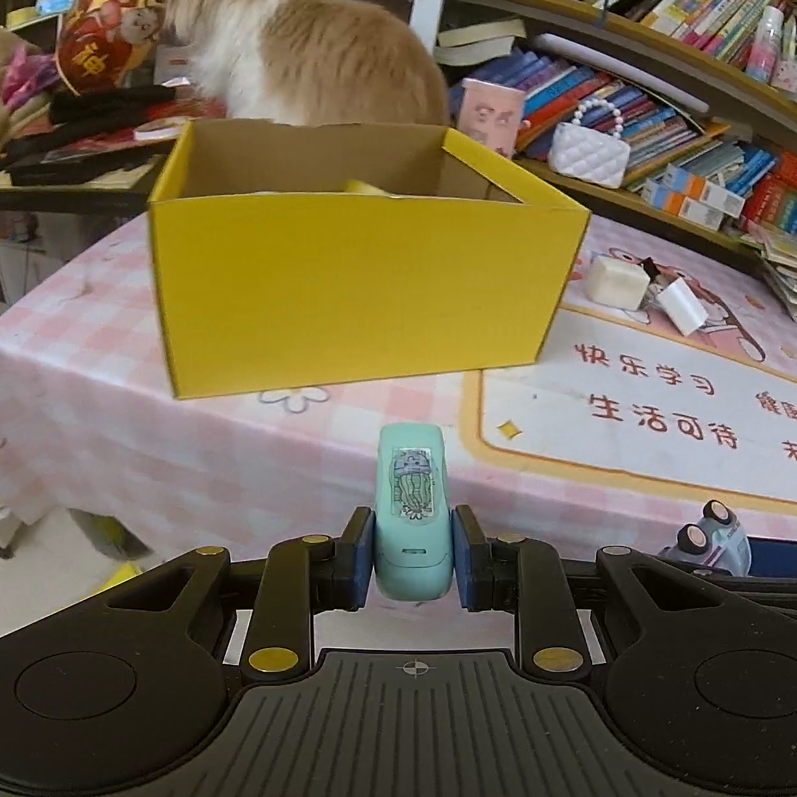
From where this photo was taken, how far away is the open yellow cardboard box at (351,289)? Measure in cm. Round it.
24

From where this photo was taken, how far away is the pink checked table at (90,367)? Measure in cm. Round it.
26

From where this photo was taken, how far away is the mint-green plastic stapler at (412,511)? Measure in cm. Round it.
14

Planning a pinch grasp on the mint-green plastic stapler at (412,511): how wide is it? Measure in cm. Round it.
2

